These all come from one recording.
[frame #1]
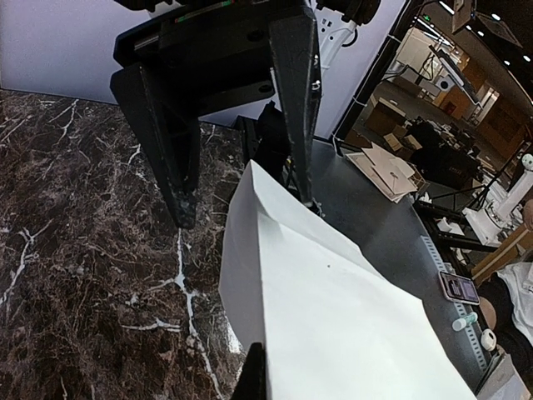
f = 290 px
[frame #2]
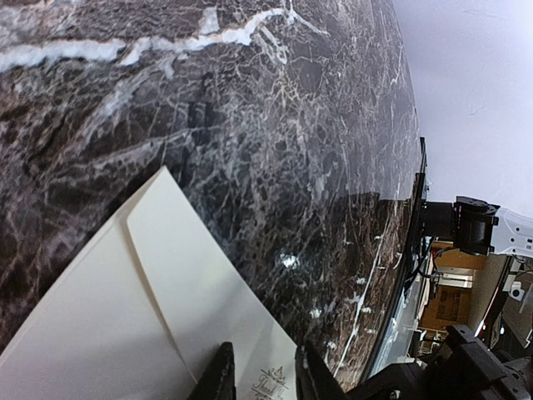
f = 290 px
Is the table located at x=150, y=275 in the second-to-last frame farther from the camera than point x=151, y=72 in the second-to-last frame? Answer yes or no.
yes
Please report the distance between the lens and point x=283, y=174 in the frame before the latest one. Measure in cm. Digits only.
58
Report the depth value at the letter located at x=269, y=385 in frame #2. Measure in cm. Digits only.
12
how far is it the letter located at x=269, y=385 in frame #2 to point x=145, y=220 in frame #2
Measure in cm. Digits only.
10
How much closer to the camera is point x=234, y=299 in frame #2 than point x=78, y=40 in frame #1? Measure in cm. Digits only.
41
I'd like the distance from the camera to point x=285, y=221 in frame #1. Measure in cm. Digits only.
14
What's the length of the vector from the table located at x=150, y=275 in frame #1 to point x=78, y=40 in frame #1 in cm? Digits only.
58
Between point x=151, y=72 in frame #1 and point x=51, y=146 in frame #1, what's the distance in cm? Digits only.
45
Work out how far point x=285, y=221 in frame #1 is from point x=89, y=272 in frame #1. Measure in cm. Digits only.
29
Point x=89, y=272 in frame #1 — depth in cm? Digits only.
31
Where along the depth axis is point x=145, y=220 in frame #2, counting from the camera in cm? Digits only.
7
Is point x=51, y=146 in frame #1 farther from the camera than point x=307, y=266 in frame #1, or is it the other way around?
point x=51, y=146 in frame #1
